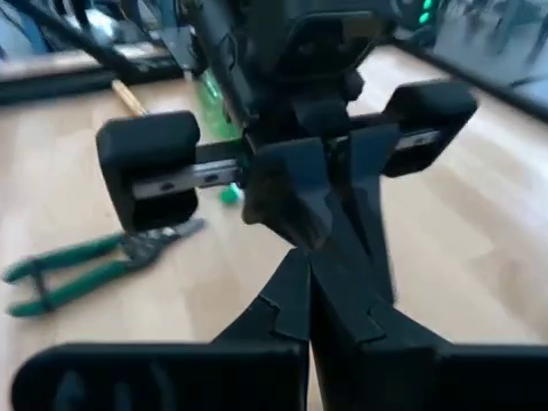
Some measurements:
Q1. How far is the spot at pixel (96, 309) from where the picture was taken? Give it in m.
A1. 0.293 meters

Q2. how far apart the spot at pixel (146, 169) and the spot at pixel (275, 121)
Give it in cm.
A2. 6.1 centimeters

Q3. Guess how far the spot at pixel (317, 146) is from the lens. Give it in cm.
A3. 15.9 centimeters

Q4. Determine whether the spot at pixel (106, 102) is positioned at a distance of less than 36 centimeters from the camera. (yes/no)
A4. No

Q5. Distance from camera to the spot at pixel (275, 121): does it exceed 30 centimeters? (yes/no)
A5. No

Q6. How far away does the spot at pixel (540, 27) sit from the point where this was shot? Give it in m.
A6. 3.198 meters

